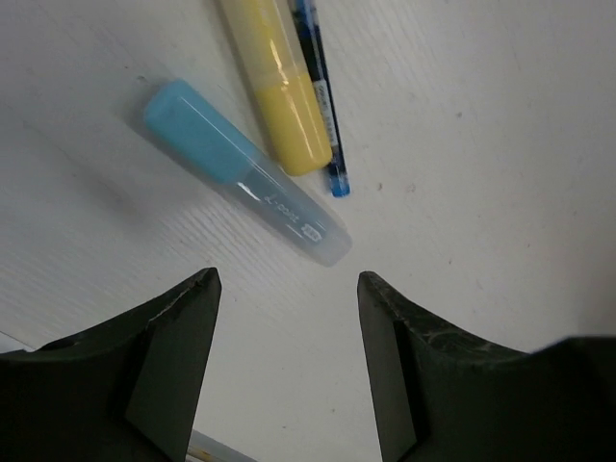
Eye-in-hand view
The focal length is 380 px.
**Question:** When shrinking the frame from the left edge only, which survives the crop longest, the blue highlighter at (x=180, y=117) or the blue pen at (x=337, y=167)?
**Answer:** the blue pen

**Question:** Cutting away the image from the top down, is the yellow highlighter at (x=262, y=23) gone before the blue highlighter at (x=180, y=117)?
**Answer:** yes

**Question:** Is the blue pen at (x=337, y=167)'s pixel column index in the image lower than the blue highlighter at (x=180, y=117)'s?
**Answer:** no

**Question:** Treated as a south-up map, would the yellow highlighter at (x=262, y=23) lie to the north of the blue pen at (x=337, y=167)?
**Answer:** no

